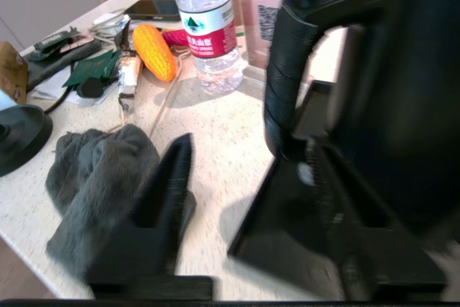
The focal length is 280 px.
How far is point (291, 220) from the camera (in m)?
0.251
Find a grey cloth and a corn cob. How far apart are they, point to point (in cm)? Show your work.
Grey cloth: at (95, 178), depth: about 25.0 cm
Corn cob: at (154, 51), depth: about 41.8 cm
Offset in the image plane: about 18.0 cm
Depth offset = 41.8 - 25.0 = 16.8 cm
Straight-line distance = sqrt(offset in the image plane^2 + depth offset^2) = sqrt(18.0^2 + 16.8^2) = 24.6 cm
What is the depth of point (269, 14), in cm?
32.3
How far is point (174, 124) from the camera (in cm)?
36.2
